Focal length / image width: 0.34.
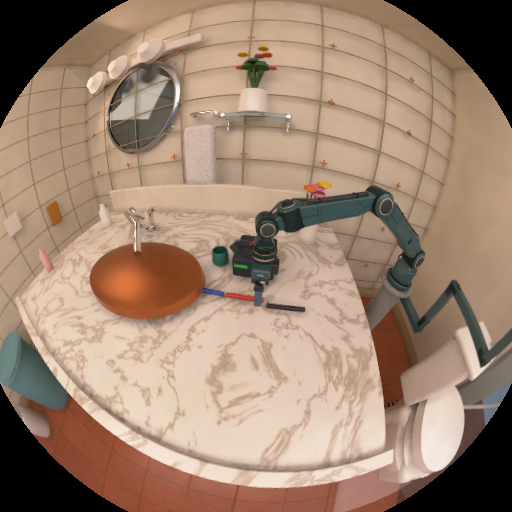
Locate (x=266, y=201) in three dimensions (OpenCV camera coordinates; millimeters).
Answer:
(64, -334, 1018)

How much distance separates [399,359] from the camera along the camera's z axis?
3.336ft

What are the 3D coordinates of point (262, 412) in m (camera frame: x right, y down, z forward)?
(0.015, 0.370, 0.289)

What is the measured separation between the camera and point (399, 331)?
1.263 metres

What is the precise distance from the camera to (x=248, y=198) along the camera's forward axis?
40.25 inches

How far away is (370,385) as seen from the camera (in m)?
0.316

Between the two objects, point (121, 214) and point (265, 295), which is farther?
point (121, 214)

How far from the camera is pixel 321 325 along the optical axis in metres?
0.498

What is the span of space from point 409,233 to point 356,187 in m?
0.847

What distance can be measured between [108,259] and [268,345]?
772mm

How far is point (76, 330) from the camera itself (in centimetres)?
34.7

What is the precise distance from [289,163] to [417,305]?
1.741 meters

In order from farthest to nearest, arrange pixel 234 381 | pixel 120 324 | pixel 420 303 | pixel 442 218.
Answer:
pixel 420 303 → pixel 442 218 → pixel 120 324 → pixel 234 381

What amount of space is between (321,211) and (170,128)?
1.353 metres

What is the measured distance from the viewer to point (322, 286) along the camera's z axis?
0.639m

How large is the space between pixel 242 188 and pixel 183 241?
1.539 ft

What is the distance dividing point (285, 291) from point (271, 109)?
3.693 ft

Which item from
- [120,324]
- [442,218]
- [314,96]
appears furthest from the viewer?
[442,218]

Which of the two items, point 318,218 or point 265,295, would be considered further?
point 265,295

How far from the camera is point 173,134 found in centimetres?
100.0

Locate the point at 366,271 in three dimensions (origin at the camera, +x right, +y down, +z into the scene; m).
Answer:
(1.133, 0.159, 1.514)

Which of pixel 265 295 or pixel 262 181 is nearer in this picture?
pixel 265 295

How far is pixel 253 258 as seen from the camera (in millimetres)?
443
